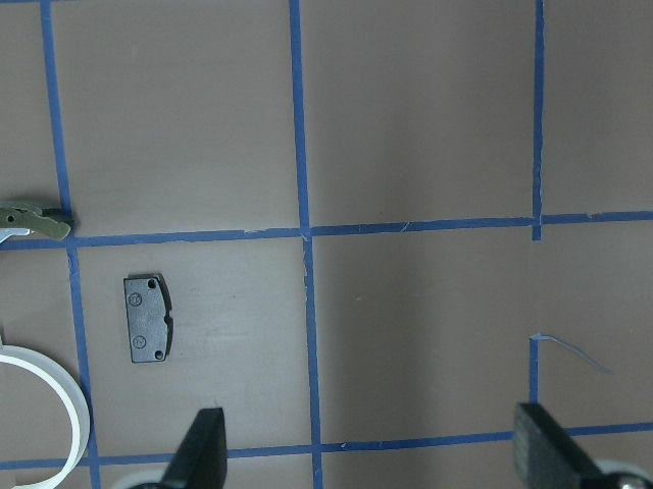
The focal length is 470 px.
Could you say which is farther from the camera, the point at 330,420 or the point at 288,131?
the point at 330,420

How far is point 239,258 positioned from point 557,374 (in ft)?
1.207

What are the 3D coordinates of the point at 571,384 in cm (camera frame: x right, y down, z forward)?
(26.8, 15.3, 52.1)

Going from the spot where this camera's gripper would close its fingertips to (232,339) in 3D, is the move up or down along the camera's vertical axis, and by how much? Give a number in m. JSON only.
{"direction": "down", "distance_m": 0.041}

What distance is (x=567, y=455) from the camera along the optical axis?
11.4 centimetres

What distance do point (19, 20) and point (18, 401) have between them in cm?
38.7

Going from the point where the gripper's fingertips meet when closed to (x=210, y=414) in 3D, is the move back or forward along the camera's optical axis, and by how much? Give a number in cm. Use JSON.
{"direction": "back", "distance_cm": 2.1}

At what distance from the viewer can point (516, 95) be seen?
48.1cm

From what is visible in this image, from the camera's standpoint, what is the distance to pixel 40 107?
1.523 ft

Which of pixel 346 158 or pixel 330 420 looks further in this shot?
pixel 330 420

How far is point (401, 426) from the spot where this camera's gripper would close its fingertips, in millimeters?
391

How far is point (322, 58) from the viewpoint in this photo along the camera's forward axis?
18.48 inches

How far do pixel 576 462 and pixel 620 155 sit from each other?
0.477 m

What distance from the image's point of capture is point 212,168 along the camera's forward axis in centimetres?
47.8

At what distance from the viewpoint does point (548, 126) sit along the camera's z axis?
486 millimetres

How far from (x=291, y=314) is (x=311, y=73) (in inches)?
9.70

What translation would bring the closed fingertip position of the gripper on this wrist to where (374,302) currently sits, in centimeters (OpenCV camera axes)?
(3.6, 0.2, 34.1)

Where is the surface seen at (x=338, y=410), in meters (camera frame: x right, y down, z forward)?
(0.010, 0.178, 0.514)

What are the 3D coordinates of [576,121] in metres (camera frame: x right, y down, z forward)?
(0.255, -0.129, 0.487)

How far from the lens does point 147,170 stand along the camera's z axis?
0.476 metres

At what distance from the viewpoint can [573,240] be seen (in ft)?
1.645

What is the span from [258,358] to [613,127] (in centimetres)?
44.2

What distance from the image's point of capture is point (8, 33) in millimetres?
455

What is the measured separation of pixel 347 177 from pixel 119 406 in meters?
0.342
